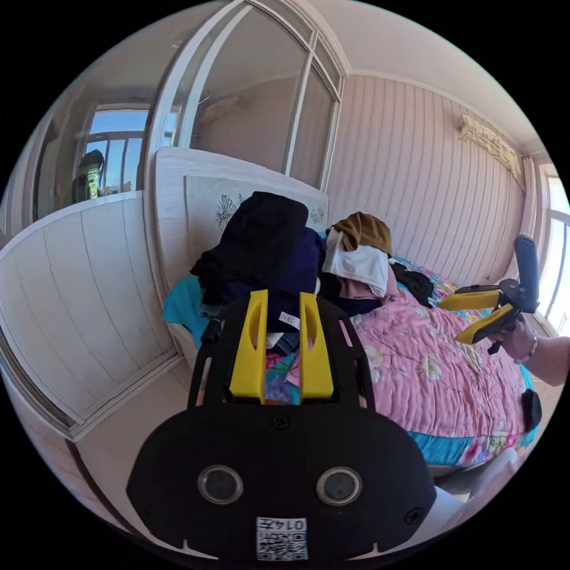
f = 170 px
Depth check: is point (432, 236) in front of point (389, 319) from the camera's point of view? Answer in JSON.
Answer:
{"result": false}
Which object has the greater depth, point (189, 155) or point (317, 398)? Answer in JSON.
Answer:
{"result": "point (189, 155)"}
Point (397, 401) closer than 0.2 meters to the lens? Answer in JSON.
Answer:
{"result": false}
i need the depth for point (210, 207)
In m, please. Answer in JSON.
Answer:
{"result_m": 0.639}
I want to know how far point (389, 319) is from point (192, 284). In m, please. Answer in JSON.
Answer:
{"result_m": 0.856}
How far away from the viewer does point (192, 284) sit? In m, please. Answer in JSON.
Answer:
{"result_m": 0.604}
